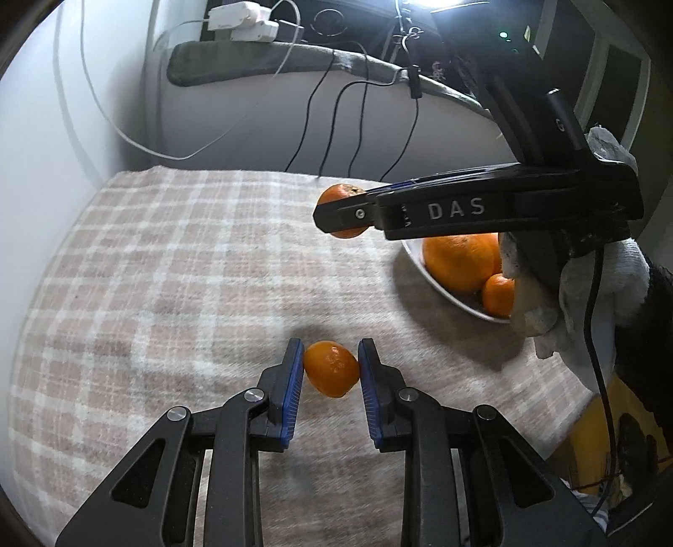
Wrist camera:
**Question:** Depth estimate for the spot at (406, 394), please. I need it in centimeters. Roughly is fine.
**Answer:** 8cm.

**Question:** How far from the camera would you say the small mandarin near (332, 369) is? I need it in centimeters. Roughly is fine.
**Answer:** 11cm.

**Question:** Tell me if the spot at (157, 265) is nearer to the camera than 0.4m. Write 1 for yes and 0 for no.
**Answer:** 1

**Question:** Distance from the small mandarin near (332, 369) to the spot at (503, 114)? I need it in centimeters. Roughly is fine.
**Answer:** 13cm.

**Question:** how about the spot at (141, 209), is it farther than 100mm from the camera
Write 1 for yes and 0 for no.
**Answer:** 1

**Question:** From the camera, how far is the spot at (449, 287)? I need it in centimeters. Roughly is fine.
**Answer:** 21cm.

